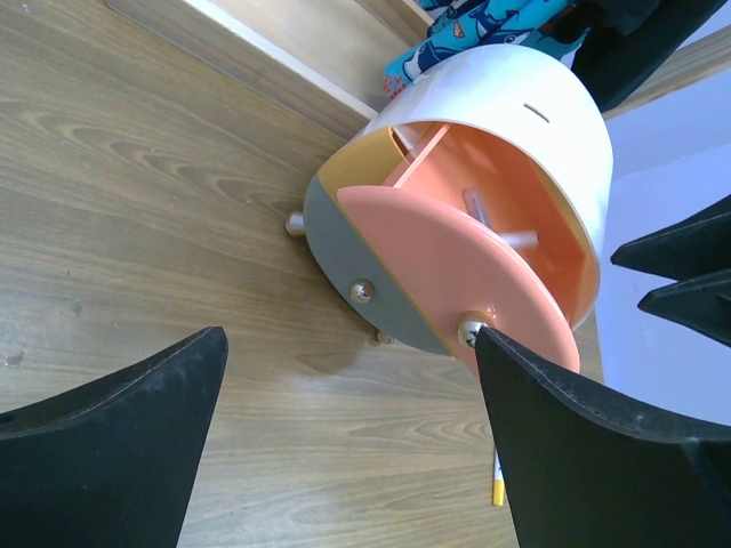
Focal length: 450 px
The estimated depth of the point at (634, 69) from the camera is 39.8cm.
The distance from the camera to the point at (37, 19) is 32.7cm.
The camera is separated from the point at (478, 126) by 28.0cm.
